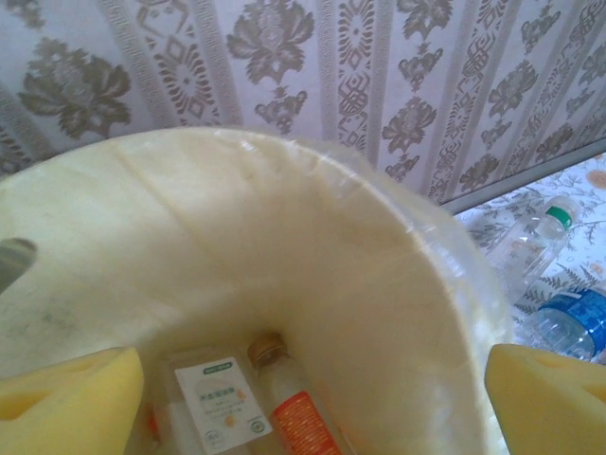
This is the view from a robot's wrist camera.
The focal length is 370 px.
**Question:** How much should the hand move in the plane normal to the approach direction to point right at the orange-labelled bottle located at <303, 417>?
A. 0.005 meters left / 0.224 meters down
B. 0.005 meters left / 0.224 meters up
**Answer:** A

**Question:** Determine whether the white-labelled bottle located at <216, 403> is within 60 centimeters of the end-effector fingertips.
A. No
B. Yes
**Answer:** B

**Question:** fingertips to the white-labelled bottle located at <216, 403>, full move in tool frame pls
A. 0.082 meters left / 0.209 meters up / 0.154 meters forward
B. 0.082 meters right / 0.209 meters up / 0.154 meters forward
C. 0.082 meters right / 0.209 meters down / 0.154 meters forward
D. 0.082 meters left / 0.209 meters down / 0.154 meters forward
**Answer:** D

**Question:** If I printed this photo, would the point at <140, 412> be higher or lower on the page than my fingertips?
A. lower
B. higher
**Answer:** A

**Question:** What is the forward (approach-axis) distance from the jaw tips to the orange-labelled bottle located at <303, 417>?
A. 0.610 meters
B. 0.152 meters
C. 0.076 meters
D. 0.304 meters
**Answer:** B

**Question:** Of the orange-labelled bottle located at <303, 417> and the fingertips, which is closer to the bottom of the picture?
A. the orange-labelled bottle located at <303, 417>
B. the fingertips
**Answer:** A

